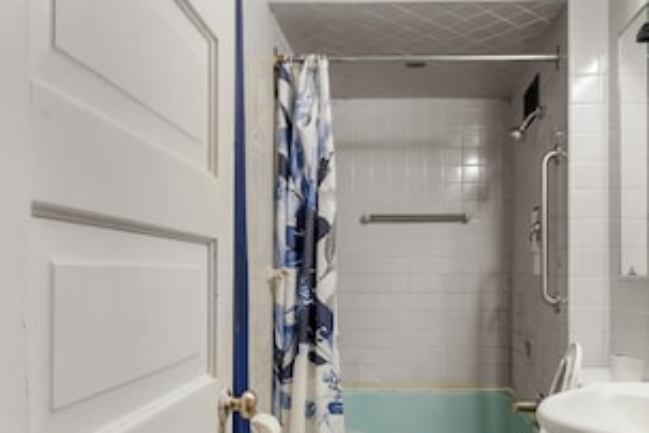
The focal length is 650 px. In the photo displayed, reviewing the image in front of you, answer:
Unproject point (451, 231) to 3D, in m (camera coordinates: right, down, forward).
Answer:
(0.73, 0.09, 3.66)

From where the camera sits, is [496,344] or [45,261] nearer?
[45,261]

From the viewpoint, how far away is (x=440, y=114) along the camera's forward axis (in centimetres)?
373

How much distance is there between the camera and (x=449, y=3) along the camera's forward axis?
8.25 feet

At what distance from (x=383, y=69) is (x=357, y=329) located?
4.65 ft

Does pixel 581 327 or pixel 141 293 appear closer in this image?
pixel 141 293

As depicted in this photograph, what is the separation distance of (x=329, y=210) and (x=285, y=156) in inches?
10.0

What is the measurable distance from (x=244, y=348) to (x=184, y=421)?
0.65m

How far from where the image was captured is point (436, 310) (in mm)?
3621

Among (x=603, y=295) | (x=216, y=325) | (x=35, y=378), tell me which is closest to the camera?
(x=35, y=378)

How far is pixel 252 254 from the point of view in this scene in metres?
2.18

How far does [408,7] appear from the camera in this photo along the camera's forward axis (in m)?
2.57

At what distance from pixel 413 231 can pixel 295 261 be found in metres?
1.40

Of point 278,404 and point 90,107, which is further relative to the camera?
point 278,404

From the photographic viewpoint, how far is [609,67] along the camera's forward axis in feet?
7.62

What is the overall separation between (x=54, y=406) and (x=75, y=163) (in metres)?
0.21

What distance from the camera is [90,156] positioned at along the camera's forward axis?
2.04ft

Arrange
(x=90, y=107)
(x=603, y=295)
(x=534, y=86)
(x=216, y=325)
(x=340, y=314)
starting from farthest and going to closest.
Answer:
(x=340, y=314) > (x=534, y=86) > (x=603, y=295) > (x=216, y=325) > (x=90, y=107)

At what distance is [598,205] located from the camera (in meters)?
2.30

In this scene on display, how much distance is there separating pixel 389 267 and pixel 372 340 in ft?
1.38

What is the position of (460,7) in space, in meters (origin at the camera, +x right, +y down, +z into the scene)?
(0.53, -0.80, 2.55)

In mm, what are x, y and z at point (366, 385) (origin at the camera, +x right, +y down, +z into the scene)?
(240, 945, 3572)

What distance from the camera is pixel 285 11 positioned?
2.66m
